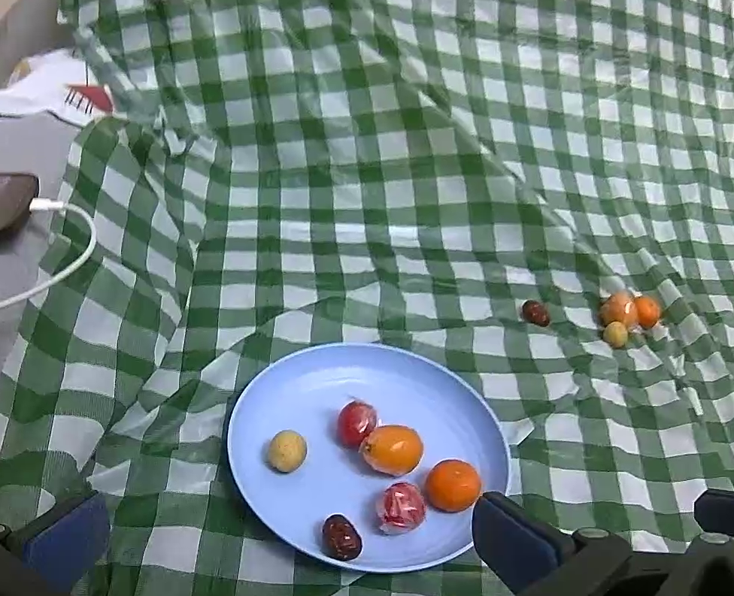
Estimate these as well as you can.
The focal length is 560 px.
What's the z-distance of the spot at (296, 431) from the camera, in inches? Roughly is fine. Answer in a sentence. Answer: The spot at (296, 431) appears at a camera distance of 15 inches.
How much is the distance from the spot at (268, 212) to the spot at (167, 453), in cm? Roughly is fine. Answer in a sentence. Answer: The straight-line distance between the spot at (268, 212) and the spot at (167, 453) is 34 centimetres.
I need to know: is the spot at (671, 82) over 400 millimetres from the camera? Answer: yes
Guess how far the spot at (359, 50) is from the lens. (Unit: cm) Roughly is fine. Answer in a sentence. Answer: In this image, the depth of the spot at (359, 50) is roughly 61 centimetres.
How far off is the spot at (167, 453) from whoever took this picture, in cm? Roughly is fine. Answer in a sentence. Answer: Looking through the camera, the spot at (167, 453) is about 35 centimetres away.
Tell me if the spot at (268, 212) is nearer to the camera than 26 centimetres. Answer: no
